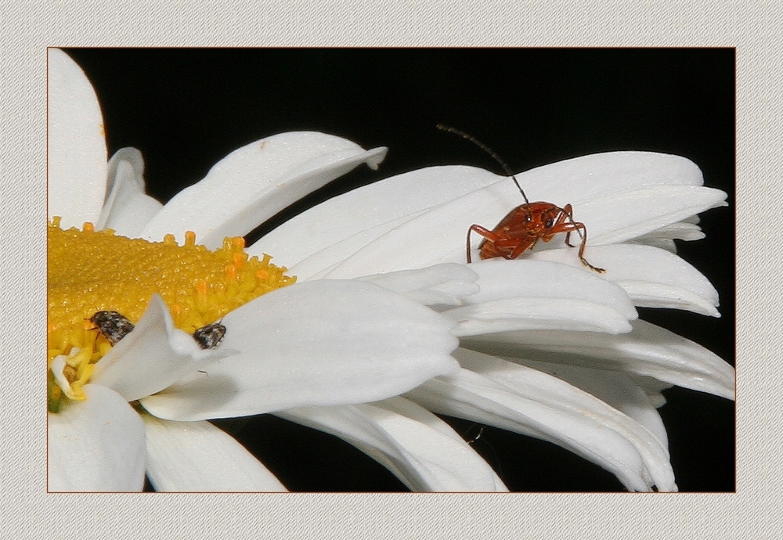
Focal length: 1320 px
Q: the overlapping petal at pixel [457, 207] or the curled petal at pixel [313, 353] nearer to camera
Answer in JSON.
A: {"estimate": "curled petal"}
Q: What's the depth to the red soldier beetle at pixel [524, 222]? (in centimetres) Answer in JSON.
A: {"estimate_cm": 9.0}
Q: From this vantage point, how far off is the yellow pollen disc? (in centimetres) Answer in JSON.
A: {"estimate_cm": 8.5}
